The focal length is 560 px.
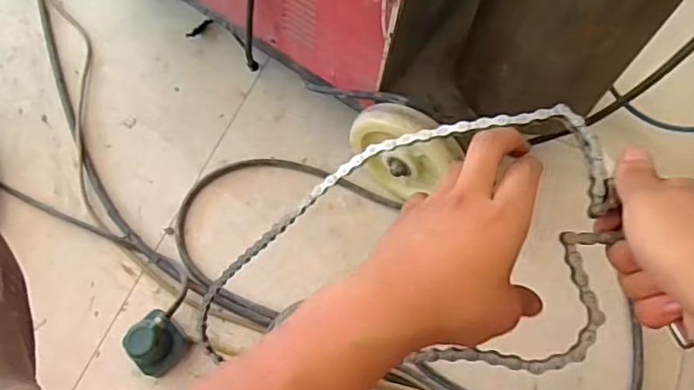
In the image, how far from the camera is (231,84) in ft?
3.41

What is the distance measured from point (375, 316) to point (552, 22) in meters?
0.53

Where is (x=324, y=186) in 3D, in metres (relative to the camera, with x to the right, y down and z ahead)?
(-0.017, -0.006, 0.421)

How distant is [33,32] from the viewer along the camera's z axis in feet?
3.49

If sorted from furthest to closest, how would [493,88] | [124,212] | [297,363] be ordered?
1. [124,212]
2. [493,88]
3. [297,363]

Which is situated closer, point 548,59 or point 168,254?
point 548,59

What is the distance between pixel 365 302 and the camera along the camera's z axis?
10.65 inches

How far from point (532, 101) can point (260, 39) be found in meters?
0.44

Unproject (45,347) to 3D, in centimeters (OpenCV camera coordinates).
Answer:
(-45.3, 22.9, 81.1)

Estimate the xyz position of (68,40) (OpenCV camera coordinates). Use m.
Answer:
(-0.548, -0.304, 1.055)

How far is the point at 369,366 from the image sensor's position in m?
0.26

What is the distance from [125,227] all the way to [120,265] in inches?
2.53

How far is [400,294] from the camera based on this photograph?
27.6cm

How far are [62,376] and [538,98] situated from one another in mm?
783

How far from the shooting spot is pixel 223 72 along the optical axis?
104.7cm

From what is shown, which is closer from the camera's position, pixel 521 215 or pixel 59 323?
pixel 521 215

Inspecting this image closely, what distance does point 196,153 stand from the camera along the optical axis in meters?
0.98

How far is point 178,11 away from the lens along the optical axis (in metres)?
1.08

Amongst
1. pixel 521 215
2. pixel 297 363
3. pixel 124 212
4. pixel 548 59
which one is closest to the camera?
pixel 297 363

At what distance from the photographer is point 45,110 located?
98.2 cm

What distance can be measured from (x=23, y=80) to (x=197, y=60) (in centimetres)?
33.4

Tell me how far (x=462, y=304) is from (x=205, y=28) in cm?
94.7

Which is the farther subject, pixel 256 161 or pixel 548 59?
pixel 256 161
